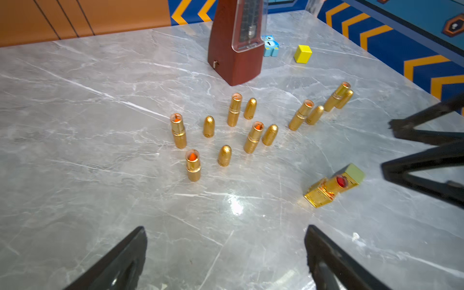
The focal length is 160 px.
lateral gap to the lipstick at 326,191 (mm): right by 128
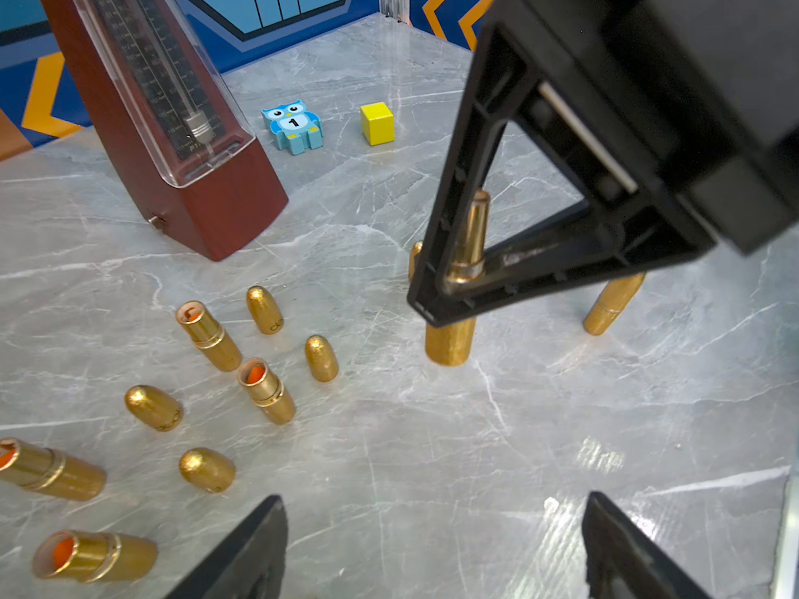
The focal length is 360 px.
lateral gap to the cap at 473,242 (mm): right by 11
